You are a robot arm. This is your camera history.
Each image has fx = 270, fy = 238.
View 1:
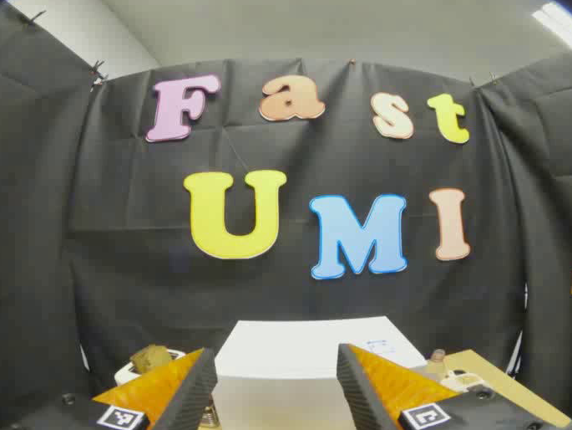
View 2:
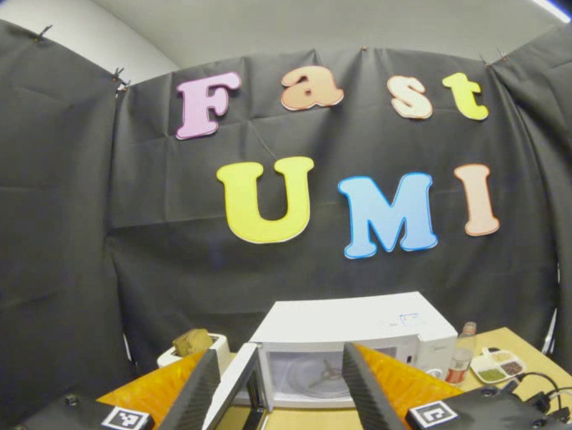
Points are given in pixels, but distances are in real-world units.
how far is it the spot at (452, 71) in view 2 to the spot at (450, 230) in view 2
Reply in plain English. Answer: About 941 mm, straight-line.
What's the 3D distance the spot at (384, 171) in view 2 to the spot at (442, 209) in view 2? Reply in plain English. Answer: Roughly 286 mm in a straight line.
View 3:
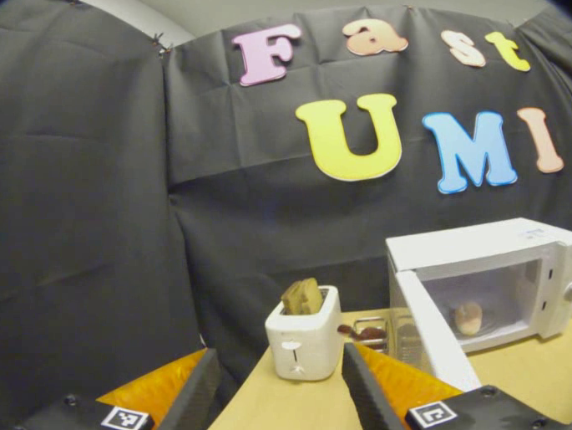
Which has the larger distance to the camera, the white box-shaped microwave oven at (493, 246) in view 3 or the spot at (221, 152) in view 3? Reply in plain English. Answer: I think the spot at (221, 152) in view 3.
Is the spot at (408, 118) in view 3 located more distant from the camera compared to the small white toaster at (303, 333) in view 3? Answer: Yes
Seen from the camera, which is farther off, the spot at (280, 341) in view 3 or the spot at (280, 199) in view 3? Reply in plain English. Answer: That's the spot at (280, 199) in view 3.
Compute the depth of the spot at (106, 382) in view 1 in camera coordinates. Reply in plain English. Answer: That's 730 mm.
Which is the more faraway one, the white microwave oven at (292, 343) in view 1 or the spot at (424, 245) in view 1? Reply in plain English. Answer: It's the spot at (424, 245) in view 1.
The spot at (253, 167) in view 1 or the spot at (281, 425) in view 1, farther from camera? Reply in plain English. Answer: The spot at (253, 167) in view 1.
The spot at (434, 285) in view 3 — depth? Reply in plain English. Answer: I'd estimate 438 mm.
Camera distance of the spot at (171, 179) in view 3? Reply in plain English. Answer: Its depth is about 890 mm.
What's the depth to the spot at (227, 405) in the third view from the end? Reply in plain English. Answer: Depth: 413 mm.
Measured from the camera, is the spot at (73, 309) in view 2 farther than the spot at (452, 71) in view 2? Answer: No
